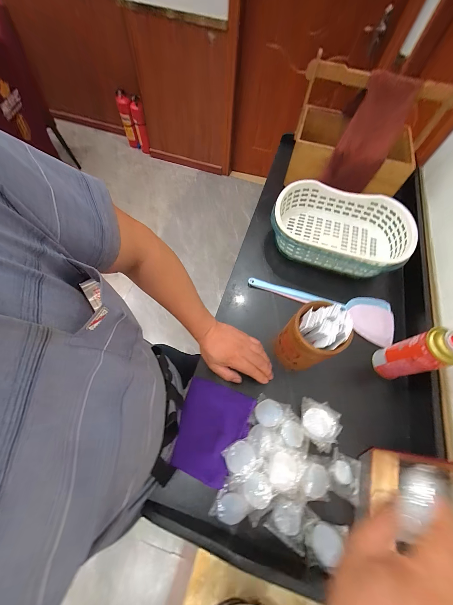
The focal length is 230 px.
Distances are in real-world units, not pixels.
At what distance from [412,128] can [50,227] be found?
0.917 m

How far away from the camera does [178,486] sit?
416 mm

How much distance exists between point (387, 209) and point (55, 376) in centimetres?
81.7

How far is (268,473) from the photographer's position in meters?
0.383

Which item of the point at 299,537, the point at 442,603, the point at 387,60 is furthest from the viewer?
the point at 387,60

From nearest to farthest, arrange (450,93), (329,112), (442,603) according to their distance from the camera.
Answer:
(442,603) < (450,93) < (329,112)

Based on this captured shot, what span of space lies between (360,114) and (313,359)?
669 millimetres

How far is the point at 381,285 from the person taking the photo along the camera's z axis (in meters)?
0.673

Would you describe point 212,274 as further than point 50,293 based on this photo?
Yes

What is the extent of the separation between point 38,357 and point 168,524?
36.7 cm

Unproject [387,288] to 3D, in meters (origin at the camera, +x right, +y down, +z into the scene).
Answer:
(0.475, -0.040, 0.675)

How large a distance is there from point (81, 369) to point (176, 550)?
1.301 metres

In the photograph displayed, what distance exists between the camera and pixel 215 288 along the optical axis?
165.3cm

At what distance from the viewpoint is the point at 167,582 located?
0.997m

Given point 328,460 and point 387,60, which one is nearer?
point 328,460

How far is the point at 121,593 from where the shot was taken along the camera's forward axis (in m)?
0.976

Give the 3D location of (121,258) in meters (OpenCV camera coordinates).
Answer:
(-0.163, -0.068, 0.356)

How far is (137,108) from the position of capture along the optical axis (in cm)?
167.9

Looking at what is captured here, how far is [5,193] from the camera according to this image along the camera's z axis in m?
0.180

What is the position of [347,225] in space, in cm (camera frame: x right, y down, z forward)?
(37.2, -23.5, 70.4)

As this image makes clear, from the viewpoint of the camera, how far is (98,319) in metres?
0.218

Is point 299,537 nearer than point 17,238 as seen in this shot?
No

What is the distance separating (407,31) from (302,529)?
2.256 m
